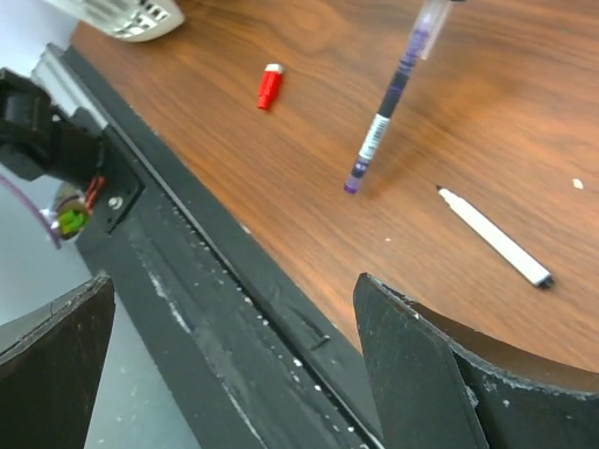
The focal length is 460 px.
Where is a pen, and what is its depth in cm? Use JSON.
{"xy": [521, 260], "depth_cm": 25.8}
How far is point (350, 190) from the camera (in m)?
0.33
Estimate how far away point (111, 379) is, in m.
0.45
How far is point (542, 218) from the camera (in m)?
0.26
